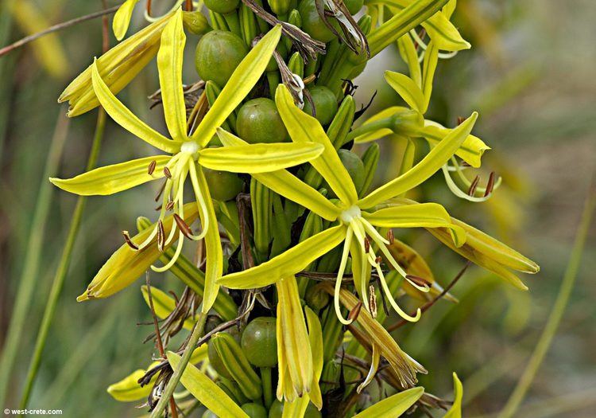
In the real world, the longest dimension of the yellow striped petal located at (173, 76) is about 3 cm.
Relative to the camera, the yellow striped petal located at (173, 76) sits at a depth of 22 cm.
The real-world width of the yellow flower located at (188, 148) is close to 6 cm.
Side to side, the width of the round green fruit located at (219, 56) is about 1 cm.
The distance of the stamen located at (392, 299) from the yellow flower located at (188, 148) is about 6 cm.
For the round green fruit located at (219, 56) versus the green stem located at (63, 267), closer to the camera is the round green fruit.
